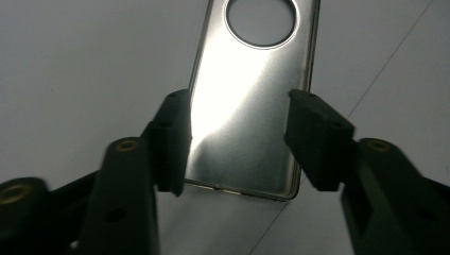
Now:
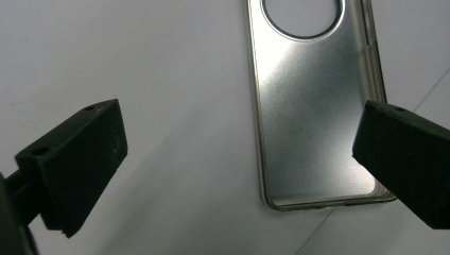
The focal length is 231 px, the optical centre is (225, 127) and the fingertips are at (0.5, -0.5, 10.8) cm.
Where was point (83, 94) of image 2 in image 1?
[51, 108]
